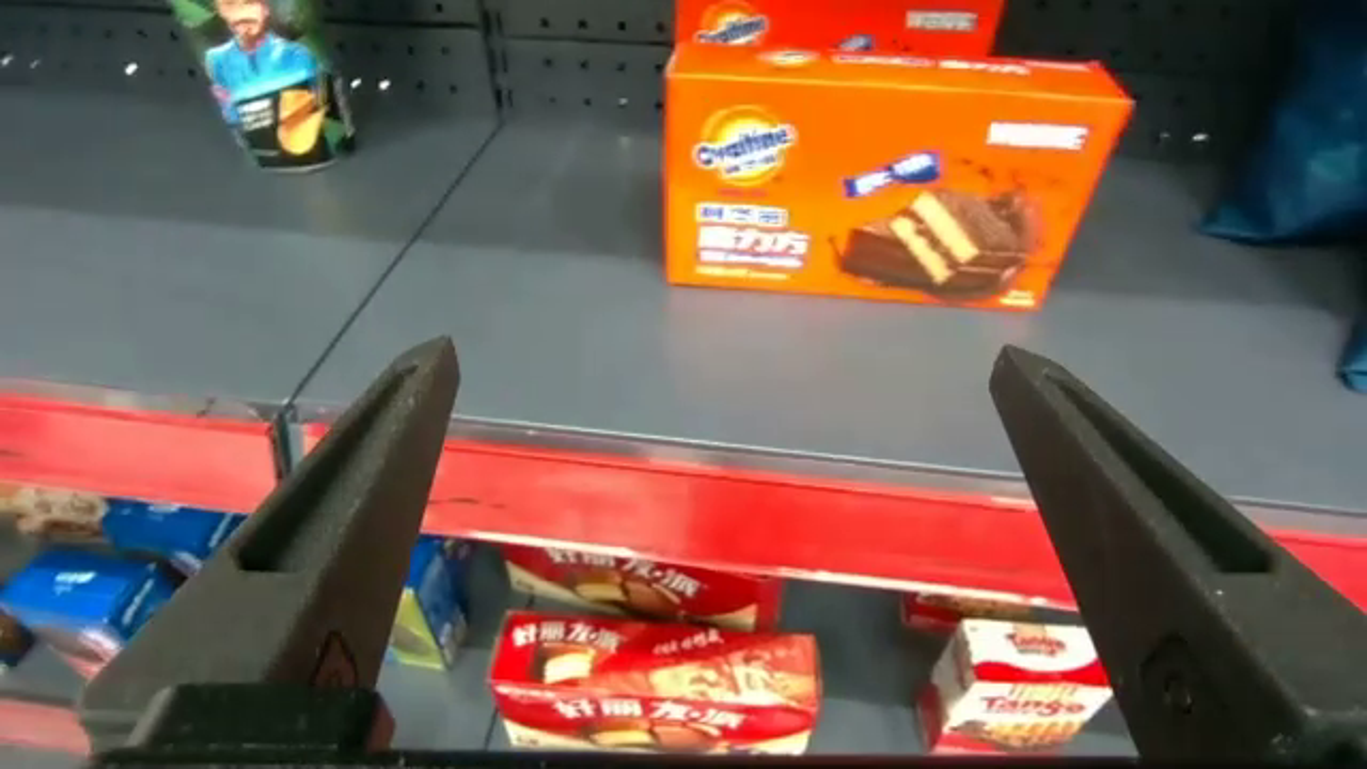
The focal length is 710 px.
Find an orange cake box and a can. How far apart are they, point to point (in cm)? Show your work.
Orange cake box: pixel (881, 178), depth ≈ 28.4 cm
Can: pixel (259, 43), depth ≈ 36.9 cm
Offset in the image plane ≈ 31.6 cm
Depth offset = 36.9 − 28.4 = 8.5 cm
Total distance = √(offset in the image plane² + depth offset²) = √(31.6² + 8.5²) = 32.7 cm
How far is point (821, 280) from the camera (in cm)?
32.1
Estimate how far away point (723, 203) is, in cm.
29.9
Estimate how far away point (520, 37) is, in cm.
44.2
